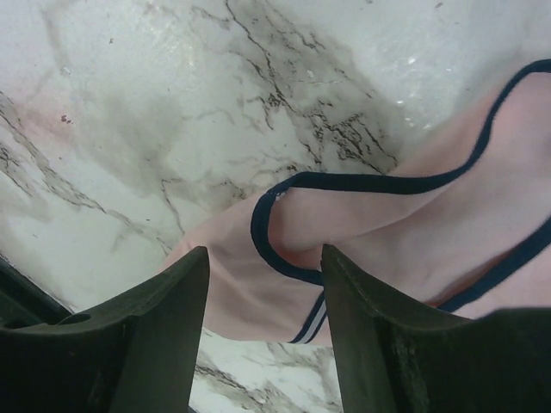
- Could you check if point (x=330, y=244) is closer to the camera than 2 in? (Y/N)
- N
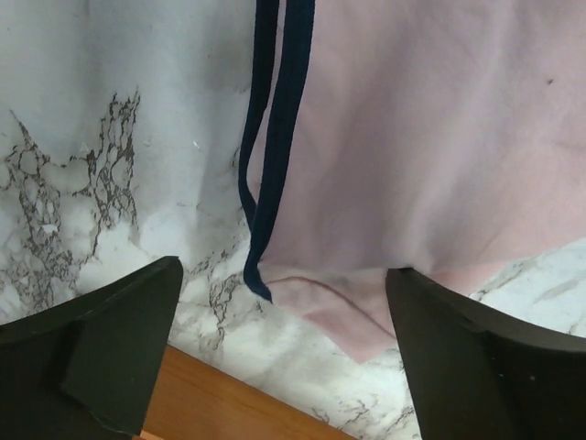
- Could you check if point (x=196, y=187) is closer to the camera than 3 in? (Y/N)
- N
